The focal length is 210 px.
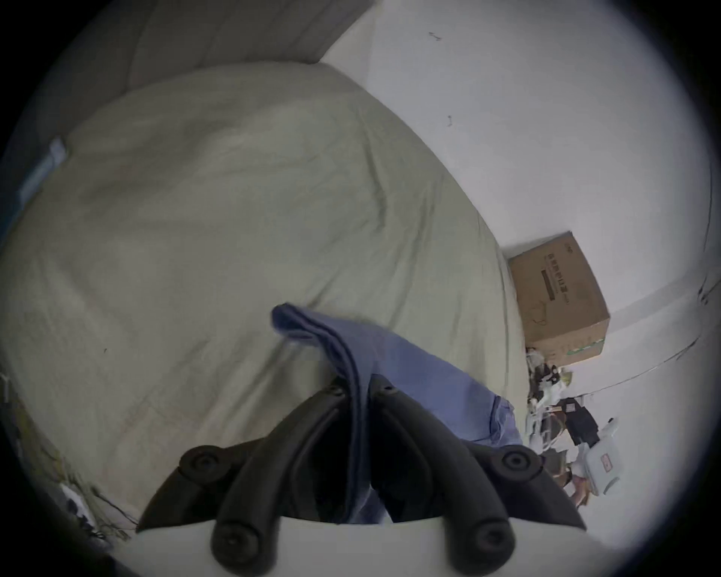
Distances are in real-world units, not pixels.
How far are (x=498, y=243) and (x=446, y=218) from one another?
845 millimetres

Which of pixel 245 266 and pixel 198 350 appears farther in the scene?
pixel 245 266

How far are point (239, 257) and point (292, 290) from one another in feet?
0.184

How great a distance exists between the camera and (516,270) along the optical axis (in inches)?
42.76

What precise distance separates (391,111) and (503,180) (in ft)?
2.024

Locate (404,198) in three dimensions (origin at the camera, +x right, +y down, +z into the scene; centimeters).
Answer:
(8.9, -18.3, 39.8)

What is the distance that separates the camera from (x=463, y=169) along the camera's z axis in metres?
0.836

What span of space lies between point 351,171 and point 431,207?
0.255m

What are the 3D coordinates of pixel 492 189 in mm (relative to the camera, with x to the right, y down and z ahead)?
(657, -500, 864)

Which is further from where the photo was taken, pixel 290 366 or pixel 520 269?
pixel 520 269

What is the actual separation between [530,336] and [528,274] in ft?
1.308

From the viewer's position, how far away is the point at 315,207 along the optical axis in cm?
23.6

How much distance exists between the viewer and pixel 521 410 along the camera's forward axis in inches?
22.62

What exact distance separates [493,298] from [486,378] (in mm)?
299

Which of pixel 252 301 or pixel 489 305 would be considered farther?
pixel 489 305

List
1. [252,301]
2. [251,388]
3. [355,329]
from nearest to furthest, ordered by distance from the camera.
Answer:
[251,388]
[252,301]
[355,329]

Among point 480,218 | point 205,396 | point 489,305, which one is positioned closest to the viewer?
point 205,396

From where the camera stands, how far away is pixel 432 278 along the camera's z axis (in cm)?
35.7

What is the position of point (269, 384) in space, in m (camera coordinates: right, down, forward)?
(-0.071, 0.074, 0.146)

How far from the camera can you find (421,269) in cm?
34.2

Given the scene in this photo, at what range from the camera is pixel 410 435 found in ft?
0.198

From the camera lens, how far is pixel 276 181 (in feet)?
0.688

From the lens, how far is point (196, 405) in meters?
0.106
